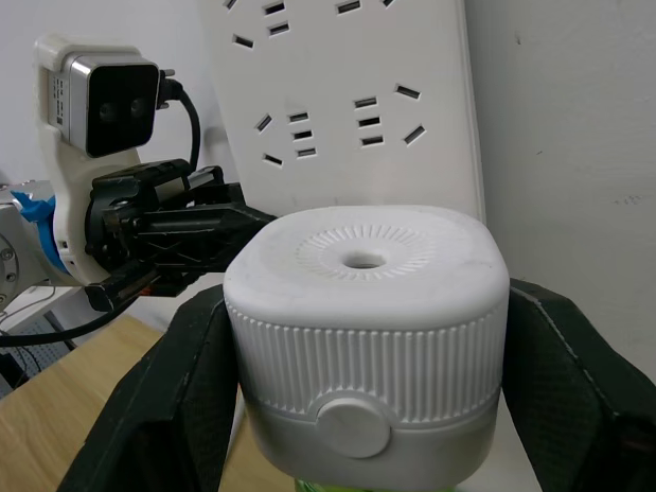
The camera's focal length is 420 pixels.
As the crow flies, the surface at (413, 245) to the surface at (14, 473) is 53.4 centimetres.
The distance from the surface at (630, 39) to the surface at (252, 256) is 13.6 centimetres.
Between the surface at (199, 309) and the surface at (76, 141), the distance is 12.5 centimetres.
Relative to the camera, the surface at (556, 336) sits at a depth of 6.8 centimetres.
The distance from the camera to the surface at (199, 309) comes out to 8.2 centimetres.
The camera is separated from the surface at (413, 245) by 9.2 centimetres.
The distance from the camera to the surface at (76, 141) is 16.5 centimetres.
